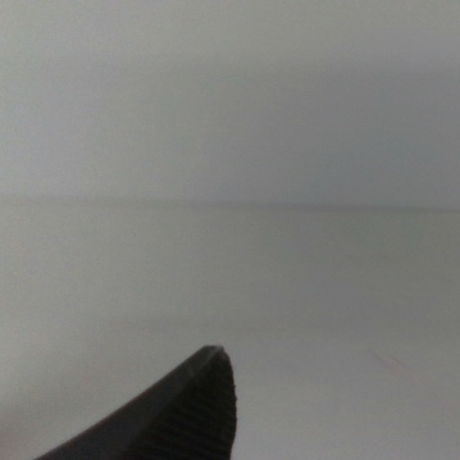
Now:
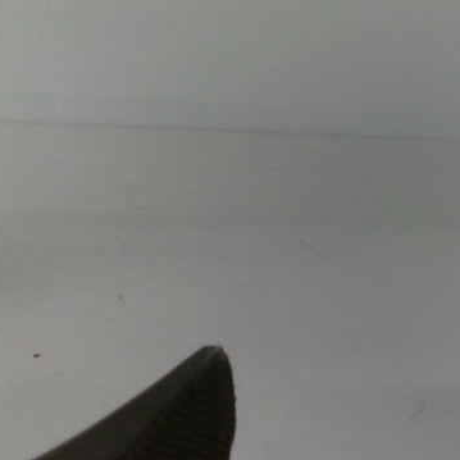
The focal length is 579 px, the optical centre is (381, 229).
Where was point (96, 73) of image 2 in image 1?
[168, 146]
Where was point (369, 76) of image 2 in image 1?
[425, 148]
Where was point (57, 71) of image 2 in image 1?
[132, 144]
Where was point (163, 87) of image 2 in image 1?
[229, 158]
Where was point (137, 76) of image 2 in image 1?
[205, 149]
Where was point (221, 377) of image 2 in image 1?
on the gripper
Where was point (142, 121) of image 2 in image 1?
[210, 187]
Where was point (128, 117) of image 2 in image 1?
[197, 184]
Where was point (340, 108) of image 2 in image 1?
[396, 176]
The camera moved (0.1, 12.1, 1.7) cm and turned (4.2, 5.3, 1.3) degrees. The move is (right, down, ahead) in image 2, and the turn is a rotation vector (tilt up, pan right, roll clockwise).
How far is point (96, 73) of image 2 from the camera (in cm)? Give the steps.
Match in image 1: (168, 146)
Lens distortion: small
Corrected for the turn = (168, 146) rotated by (-4.2, -5.3, -1.3) degrees = (105, 192)
Parallax in y = 192 - 73 = 119 px
Pixels from centre = 192 - 229 = -37 px
Depth = (focal length × move down - pixels from centre × move ahead) / parallax = (579 × 12.1 - (-37) × 1.7) / 119 = (7005.9 - (-62.9)) / 119 = 7068.8 / 119 = 59.4 cm
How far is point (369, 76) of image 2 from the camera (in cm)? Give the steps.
Match in image 1: (425, 148)
Lens distortion: small
Corrected for the turn = (425, 148) rotated by (-4.2, -5.3, -1.3) degrees = (370, 191)
Parallax in y = 191 - 76 = 115 px
Pixels from centre = 191 - 229 = -38 px
Depth = (focal length × move down - pixels from centre × move ahead) / parallax = (579 × 12.1 - (-38) × 1.7) / 115 = (7005.9 - (-64.6)) / 115 = 7070.5 / 115 = 61.5 cm
